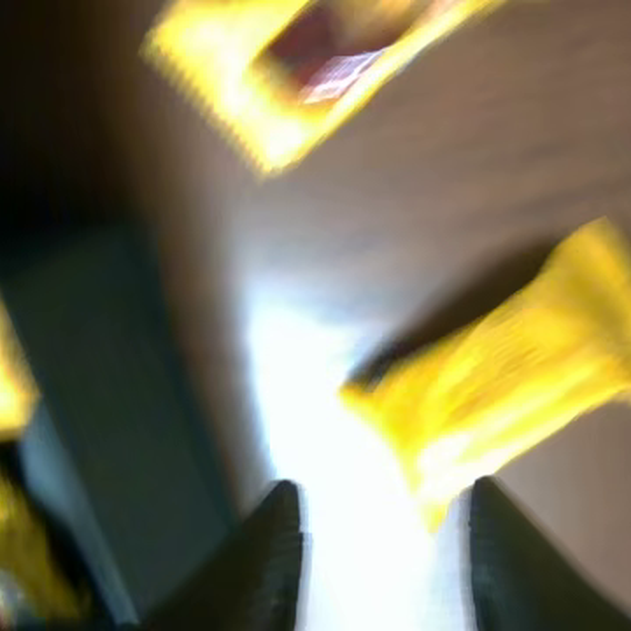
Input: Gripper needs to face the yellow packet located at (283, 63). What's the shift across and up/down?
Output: left: 2.7 centimetres, then up: 6.9 centimetres
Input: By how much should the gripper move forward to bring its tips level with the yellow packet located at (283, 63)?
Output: roughly 10.1 centimetres
